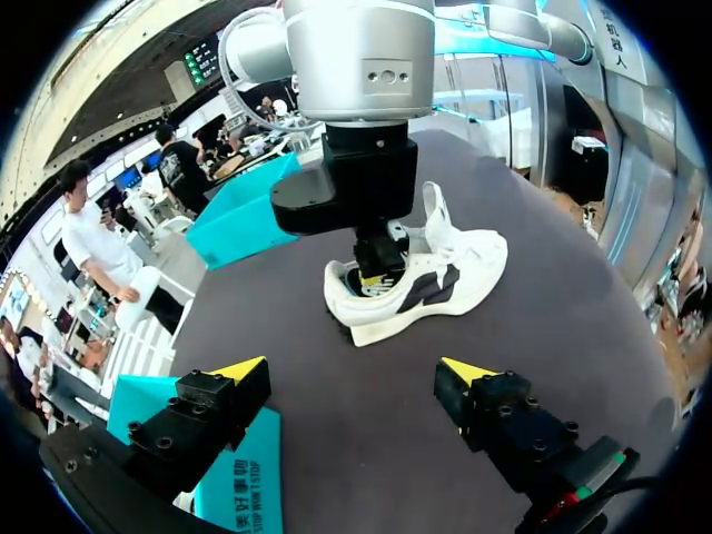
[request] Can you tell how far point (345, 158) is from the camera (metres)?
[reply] 0.141 m or so.
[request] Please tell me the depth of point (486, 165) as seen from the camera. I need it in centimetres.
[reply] Roughly 57.9 cm from the viewpoint.
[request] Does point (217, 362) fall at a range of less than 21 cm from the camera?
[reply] no
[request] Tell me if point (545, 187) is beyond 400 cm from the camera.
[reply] no
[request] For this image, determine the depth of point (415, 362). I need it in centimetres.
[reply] It's 28.7 cm away.
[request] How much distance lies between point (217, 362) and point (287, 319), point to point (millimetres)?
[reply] It comes to 173 mm.
